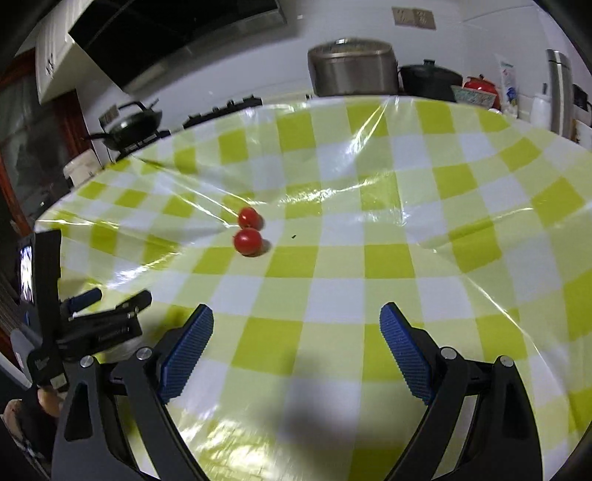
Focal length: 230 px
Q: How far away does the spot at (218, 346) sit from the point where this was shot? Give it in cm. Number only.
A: 19.7
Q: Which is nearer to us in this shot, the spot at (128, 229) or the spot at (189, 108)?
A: spot at (128, 229)
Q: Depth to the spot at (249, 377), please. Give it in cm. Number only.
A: 16.9
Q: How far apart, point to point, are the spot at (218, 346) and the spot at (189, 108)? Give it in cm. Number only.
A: 112.6
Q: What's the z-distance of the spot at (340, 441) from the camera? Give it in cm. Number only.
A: 11.6
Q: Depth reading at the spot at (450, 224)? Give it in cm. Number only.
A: 22.1
